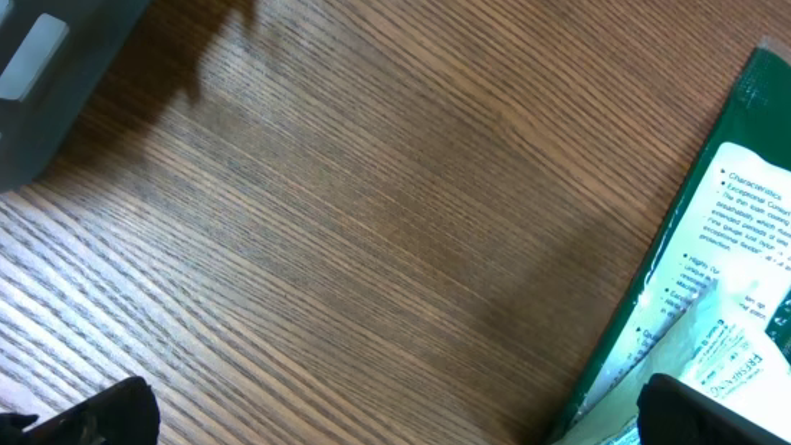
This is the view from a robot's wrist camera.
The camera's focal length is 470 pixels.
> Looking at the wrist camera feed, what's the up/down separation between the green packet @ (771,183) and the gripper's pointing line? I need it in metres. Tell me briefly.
Around 0.013 metres up, I think.
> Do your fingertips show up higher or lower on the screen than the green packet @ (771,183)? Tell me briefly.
In the image, the fingertips appear lower than the green packet @ (771,183).
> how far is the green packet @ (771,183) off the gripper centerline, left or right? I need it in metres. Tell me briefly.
It's 0.141 metres to the right.
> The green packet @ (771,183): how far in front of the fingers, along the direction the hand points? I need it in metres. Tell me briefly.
About 0.096 metres.
